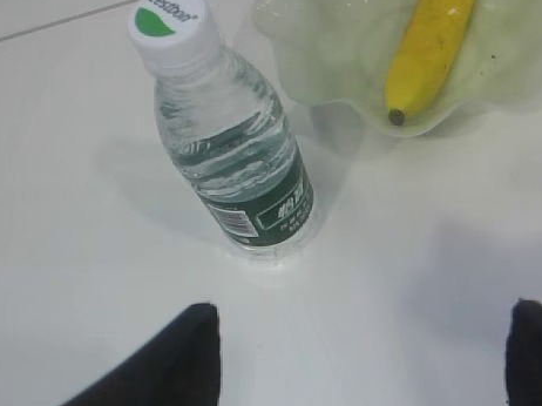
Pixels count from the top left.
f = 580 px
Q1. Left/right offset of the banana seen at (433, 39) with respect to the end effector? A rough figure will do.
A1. 0.05 meters right

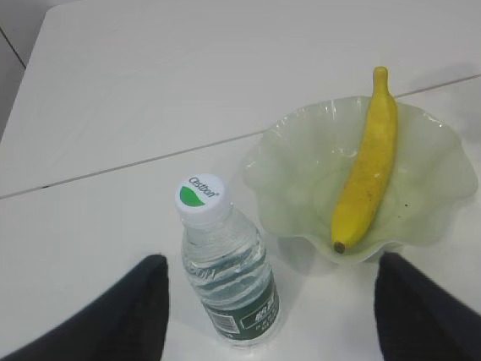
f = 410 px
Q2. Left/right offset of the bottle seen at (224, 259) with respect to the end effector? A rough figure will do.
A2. 0.03 meters left

